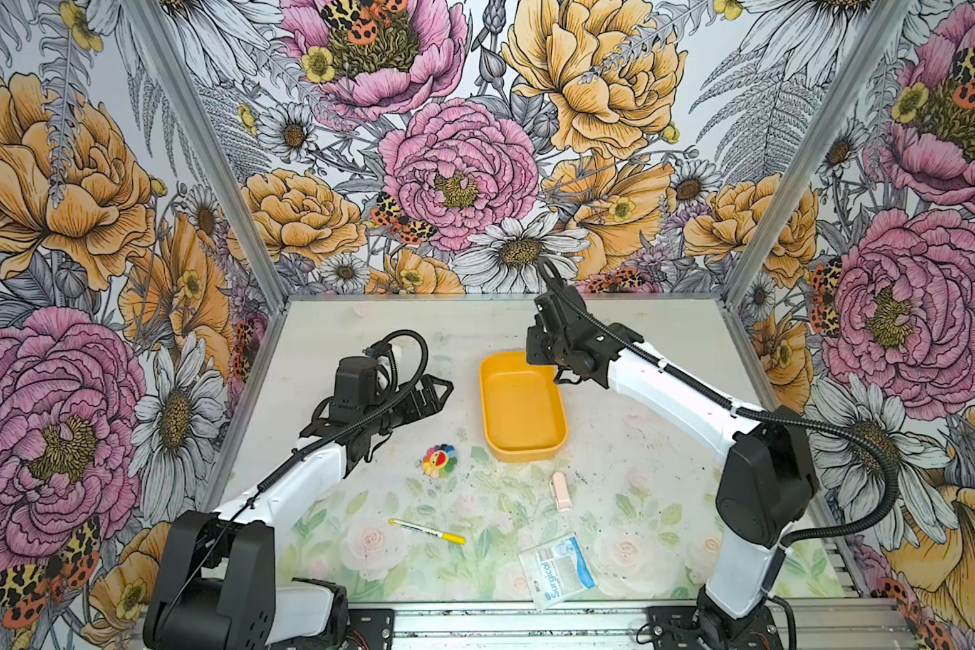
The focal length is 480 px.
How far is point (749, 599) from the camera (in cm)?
61.1
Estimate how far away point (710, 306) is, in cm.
124.4
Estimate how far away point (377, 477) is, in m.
0.932
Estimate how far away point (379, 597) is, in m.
0.793
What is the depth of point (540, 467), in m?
0.939
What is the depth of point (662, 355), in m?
0.604
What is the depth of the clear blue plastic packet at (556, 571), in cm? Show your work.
Physical span ≈ 11.0 cm
Edge pixels: (526, 582), (586, 560)
Apparent span = √((586 − 526)² + (582 − 560)²) = 64 px
Depth = focal length × physical span / apparent span = 480 × 11.0 / 64 = 82.5 cm
